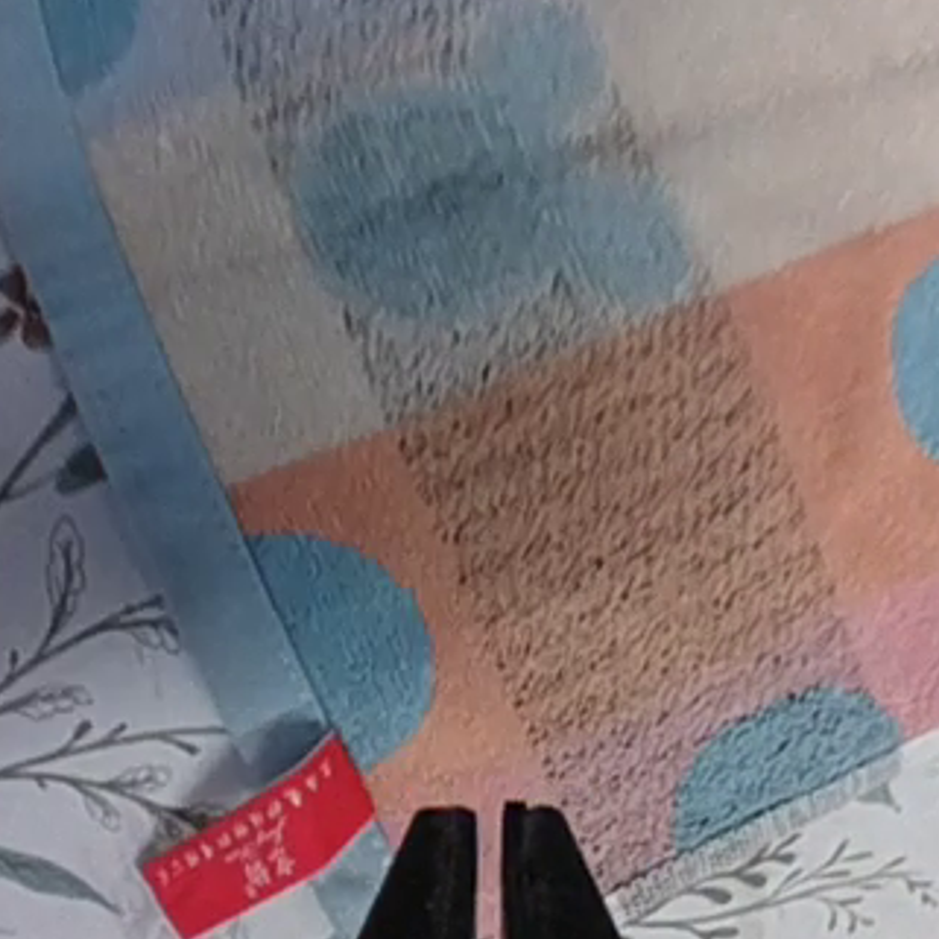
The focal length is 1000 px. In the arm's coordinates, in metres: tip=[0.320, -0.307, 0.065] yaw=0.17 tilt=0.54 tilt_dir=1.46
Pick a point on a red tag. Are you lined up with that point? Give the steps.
Red tag: pixel (255, 832)
Going straight down, the gripper lands at: (426, 686)
Error right in the image ~ -0.028 m
Error up in the image ~ -0.021 m
Image right, in the arm's axes = (cos(yaw), sin(yaw)) = (cos(0.17), sin(0.17)) = (0.986, 0.169)
Image up, in the arm's axes = (-sin(yaw), cos(yaw)) = (-0.169, 0.986)
Move = error right * image right + error up * image up = -0.028 * (0.986, 0.169) + (-0.021) * (-0.169, 0.986) = (-0.024, -0.025) m
Target = tip + move = (0.320, -0.307) + (-0.024, -0.025) = (0.296, -0.332) m
Length of the move = sqrt((-0.024)**2 + (-0.025)**2) = 0.035 m
Lined up (within 0.02 m)? 0.035 >= 0.02, so no
